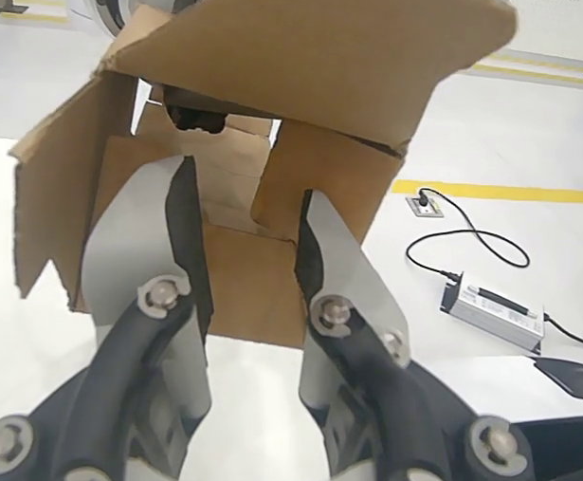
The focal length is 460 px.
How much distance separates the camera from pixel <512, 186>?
205.5 cm
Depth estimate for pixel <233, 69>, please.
9.7 cm
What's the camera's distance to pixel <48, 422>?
7.0 cm
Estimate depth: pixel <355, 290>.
9.6 cm
